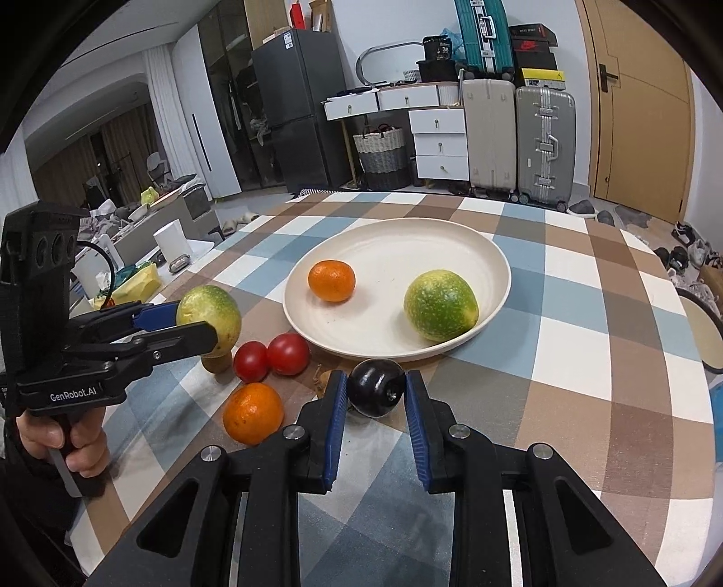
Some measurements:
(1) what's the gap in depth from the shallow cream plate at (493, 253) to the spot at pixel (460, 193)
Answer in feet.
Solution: 4.6
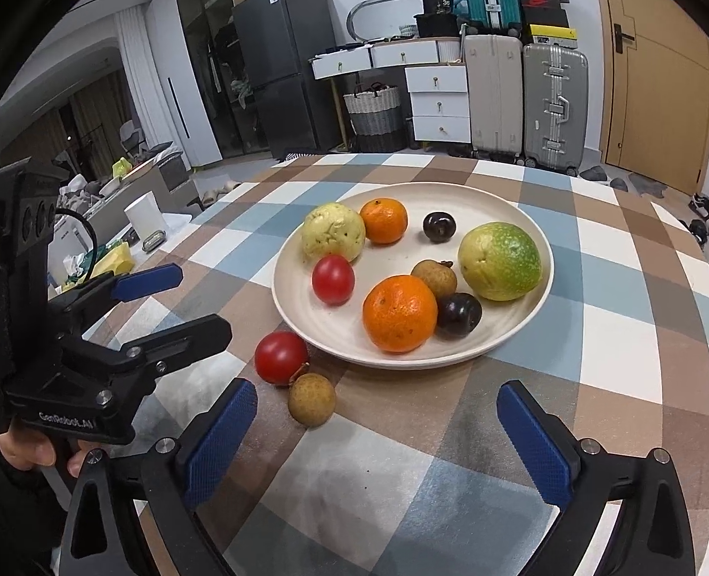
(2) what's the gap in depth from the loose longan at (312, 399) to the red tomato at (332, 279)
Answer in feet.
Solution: 0.2
